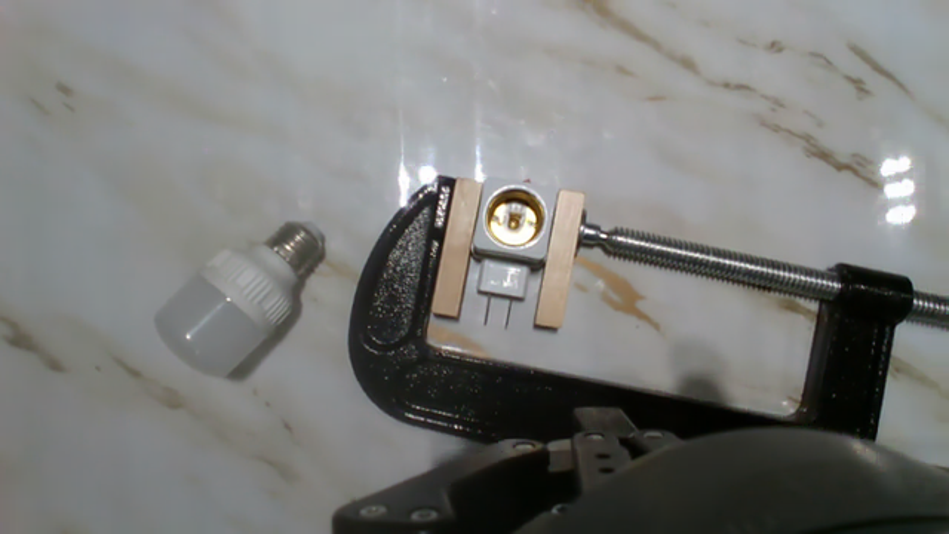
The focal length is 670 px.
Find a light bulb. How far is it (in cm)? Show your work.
Location: (237, 297)
Edge pixels: (179, 357), (315, 227)
Size in the image = sqrt((315 - 179)^2 + (357 - 227)^2) = 188 px
Actual size ≈ 9.7 cm
Distance from the camera = focal length * actual size / size in the image = 670 * 9.7 / 188 = 34.6 cm
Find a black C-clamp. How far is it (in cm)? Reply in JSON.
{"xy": [430, 370], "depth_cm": 36.7}
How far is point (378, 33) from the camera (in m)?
0.39
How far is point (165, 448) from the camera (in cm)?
37.7
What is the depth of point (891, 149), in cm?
38.9
